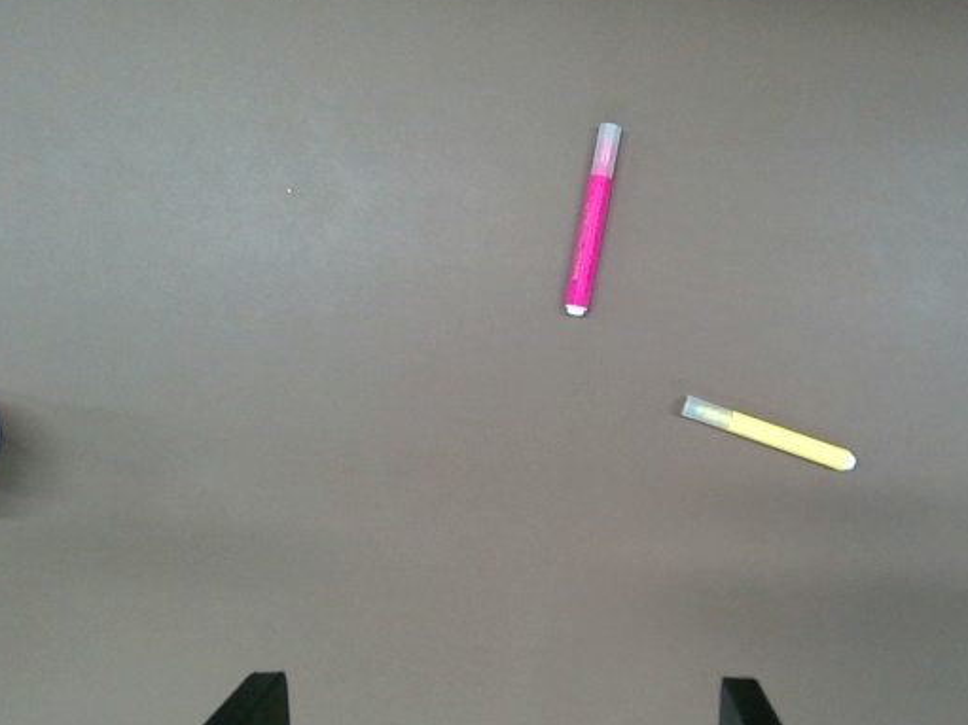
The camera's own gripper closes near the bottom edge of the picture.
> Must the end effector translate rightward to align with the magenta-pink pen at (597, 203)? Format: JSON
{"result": true}
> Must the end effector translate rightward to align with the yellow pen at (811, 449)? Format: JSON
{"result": true}
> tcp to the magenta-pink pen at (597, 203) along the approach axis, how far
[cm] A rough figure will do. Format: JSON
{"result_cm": 38}
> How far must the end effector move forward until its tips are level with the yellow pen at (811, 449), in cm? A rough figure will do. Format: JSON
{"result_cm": 38}
